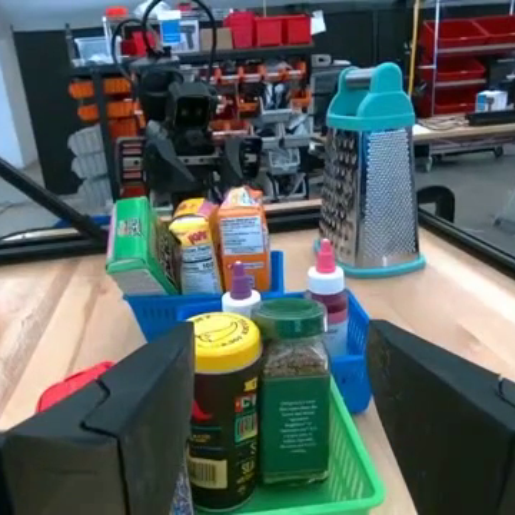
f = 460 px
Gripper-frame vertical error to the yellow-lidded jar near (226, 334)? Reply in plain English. The up/down offset of the yellow-lidded jar near (226, 334) from the tool axis, in the gripper frame, is 0.069m down.
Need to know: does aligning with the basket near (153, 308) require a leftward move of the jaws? yes
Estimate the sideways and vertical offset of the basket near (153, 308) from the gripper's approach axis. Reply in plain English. Aligning the claw with the basket near (153, 308) in the gripper's frame takes 0.085m to the left and 0.135m down.
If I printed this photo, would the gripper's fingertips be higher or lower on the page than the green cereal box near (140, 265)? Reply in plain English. The gripper's fingertips are lower in the photo.
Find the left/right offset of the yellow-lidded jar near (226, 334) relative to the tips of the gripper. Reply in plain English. Centering the tool tip on the yellow-lidded jar near (226, 334) calls for a sideways translation of 0.015m to the left.
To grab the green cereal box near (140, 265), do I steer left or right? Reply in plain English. Aligning the TCP with the green cereal box requires a shift to the left.
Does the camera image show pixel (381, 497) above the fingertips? No.
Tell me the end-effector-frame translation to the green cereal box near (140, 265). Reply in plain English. In the end effector's own frame, reaching the green cereal box near (140, 265) takes a move of 0.090m to the left, 0.086m down and 0.267m forward.
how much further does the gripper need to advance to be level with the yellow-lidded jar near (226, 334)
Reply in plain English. To be level with the yellow-lidded jar near (226, 334), the gripper must still advance 0.122m.
